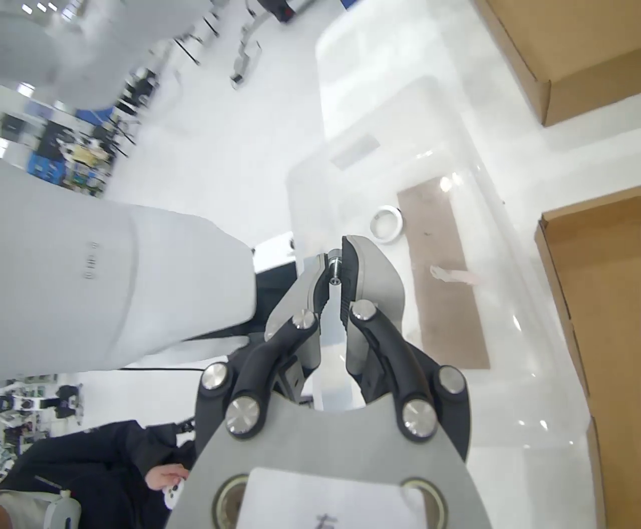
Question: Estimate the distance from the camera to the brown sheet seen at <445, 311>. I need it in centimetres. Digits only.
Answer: 26.4

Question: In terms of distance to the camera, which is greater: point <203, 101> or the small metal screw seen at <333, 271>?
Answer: point <203, 101>

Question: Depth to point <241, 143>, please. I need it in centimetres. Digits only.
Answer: 199.6

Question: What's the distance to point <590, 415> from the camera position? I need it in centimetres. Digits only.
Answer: 17.6

